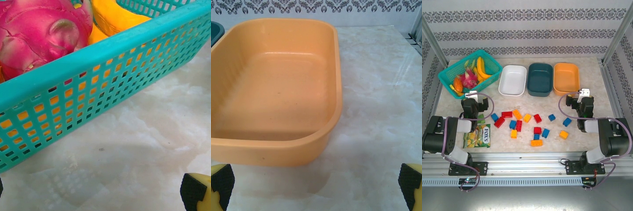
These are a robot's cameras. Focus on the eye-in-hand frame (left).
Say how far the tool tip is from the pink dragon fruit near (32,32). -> 0.125 meters
